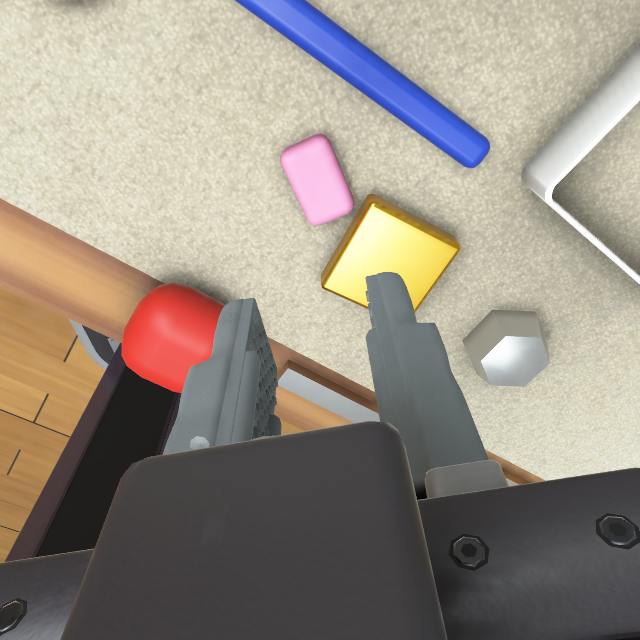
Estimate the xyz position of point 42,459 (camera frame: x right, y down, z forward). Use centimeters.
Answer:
(-84.7, 42.6, 158.5)

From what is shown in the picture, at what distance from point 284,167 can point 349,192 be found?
0.122ft

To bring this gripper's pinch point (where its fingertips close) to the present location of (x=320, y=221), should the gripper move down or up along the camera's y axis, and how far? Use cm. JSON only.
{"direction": "up", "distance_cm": 5.5}

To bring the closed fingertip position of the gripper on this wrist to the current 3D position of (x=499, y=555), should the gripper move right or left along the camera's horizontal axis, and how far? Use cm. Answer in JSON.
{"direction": "right", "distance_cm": 2.2}

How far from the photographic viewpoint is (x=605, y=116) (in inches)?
9.55

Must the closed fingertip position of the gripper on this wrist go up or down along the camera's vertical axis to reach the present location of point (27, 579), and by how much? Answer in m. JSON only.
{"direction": "down", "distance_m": 0.035}

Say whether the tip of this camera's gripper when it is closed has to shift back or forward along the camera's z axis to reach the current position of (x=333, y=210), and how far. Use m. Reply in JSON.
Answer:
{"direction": "forward", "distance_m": 0.122}

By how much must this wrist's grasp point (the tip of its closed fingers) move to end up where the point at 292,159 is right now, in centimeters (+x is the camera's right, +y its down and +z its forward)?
(-1.4, -8.4, 10.8)

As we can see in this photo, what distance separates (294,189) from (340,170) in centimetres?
2.6

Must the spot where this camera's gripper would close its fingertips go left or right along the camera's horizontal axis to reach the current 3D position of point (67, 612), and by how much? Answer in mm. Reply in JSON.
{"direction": "left", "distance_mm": 33}

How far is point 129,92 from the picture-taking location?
256 millimetres

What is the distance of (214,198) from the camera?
286mm

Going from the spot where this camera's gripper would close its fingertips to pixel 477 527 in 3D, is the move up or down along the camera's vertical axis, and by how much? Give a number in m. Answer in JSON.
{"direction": "down", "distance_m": 0.025}

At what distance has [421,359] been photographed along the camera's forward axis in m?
0.11

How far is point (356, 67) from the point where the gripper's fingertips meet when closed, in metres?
0.15

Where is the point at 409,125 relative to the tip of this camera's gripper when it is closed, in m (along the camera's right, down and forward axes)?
(0.046, -0.100, 0.105)

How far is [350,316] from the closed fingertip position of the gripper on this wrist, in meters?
0.17

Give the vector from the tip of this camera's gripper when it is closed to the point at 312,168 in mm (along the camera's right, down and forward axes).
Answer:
(-4, -80, 110)

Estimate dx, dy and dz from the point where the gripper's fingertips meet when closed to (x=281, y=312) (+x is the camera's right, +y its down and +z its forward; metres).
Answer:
(-0.024, -0.006, 0.167)

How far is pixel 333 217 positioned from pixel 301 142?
0.04 m
